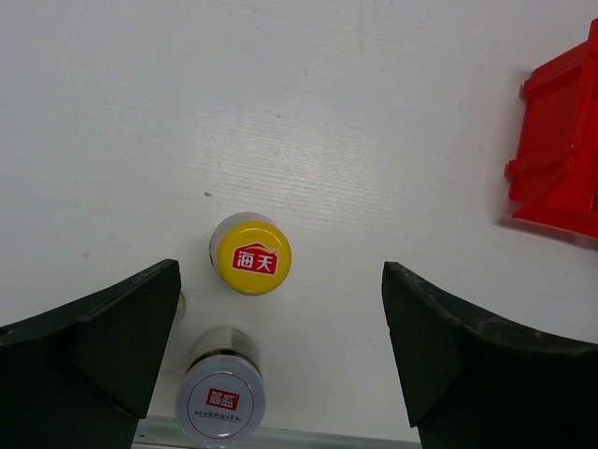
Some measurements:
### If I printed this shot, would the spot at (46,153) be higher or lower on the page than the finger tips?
The spot at (46,153) is higher in the shot.

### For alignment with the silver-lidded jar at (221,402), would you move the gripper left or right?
I'm going with left.

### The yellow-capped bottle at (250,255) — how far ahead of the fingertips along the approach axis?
Around 0.3 inches forward.

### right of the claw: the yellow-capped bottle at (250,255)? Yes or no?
no

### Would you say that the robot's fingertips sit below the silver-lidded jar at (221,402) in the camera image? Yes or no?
No.

